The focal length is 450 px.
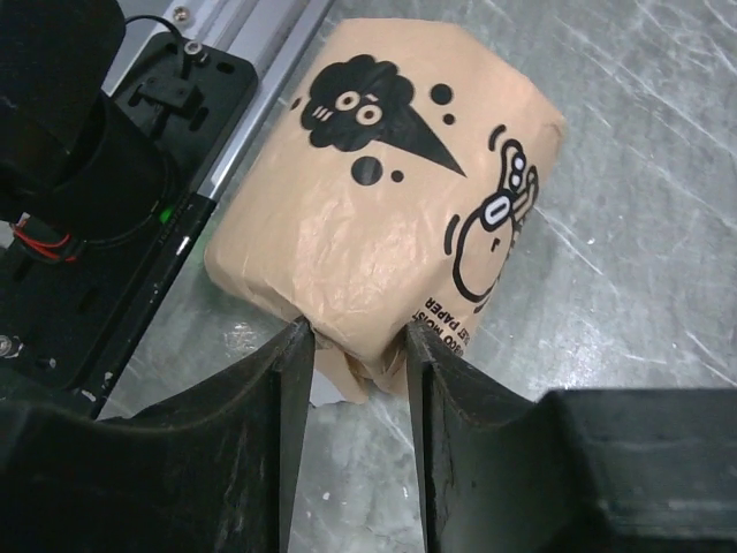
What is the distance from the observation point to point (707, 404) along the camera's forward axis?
0.03 m

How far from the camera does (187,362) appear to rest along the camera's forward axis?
22.6 cm

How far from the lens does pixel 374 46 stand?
0.517 feet

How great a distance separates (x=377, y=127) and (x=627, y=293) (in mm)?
163

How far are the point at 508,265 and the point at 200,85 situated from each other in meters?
0.20

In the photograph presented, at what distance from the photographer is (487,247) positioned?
0.15m

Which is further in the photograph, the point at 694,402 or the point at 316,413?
the point at 316,413

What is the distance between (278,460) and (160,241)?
6.85 inches

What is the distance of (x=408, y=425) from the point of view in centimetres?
21.5

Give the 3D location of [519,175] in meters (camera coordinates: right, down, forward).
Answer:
(0.049, -0.034, 0.155)

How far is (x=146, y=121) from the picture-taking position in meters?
0.25

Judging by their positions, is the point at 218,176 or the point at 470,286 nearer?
the point at 470,286

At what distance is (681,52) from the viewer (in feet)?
0.87

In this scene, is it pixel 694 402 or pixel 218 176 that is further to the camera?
pixel 218 176

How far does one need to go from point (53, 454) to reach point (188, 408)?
1.64 inches

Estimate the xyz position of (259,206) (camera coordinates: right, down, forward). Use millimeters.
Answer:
(-39, -22, 152)

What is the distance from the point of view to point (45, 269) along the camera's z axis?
229mm

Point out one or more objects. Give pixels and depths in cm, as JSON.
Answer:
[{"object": "tan kraft-wrapped paper towel roll", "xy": [393, 196], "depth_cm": 14.2}]
